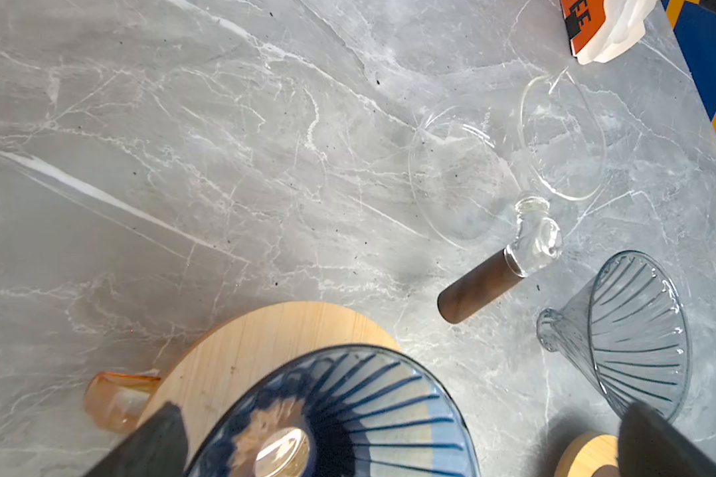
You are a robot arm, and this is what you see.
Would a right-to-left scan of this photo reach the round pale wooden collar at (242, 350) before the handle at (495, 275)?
no
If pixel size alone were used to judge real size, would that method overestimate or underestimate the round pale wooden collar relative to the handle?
overestimate
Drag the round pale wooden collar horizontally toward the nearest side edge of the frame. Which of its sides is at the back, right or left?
right
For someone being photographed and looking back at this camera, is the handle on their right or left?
left
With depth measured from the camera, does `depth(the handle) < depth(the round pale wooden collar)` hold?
no
